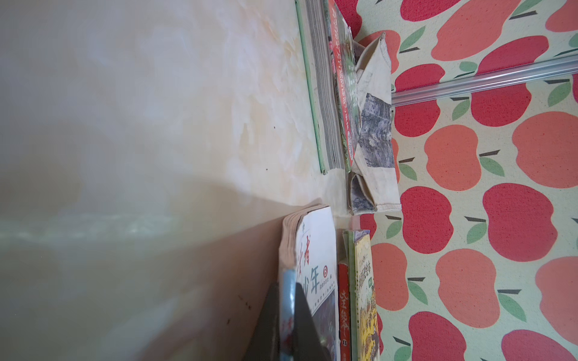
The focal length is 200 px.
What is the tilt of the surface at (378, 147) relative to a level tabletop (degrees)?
about 38°
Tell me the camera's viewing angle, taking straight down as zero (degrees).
about 66°
